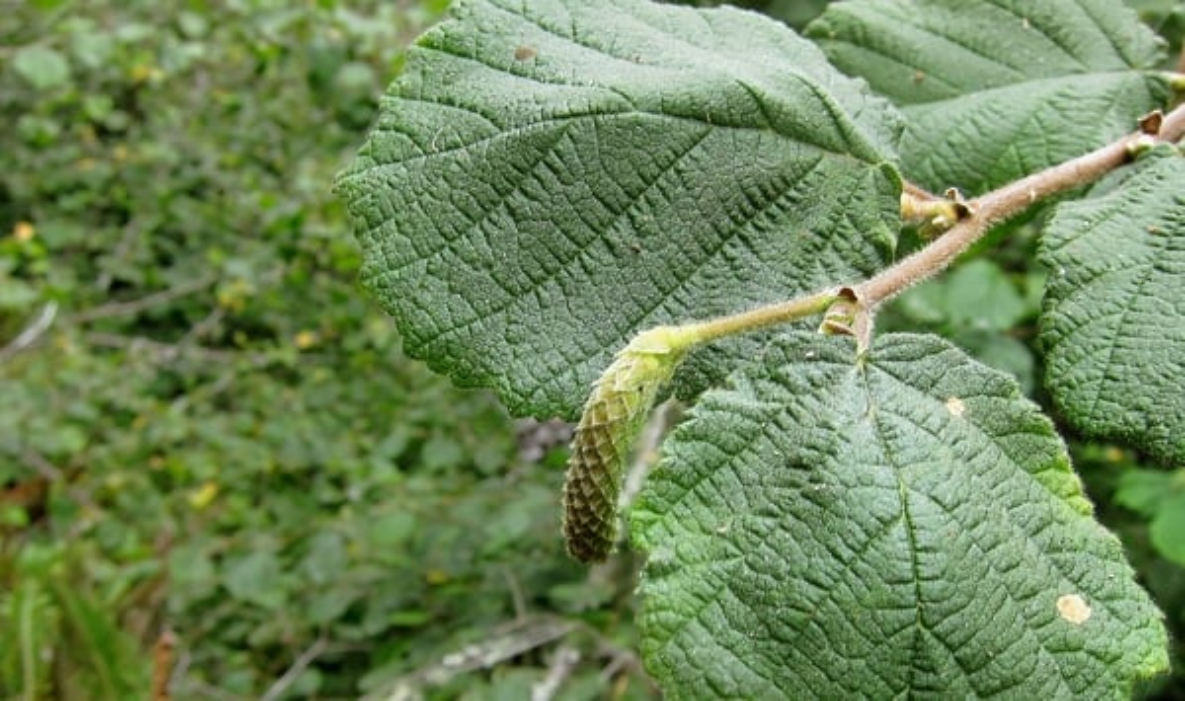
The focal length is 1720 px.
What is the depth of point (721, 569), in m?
0.187
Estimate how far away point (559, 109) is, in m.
0.216
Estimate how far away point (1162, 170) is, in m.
0.223
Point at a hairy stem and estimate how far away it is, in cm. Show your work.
Pixel: (761, 316)
Edge pixels: (688, 336), (838, 297)
Apparent span = sqrt((838 - 688)**2 + (336 - 297)**2) = 155 px
Actual span ~ 1.8 cm
Depth = focal length * actual span / apparent span = 1720 * 1.8 / 155 = 20.0 cm
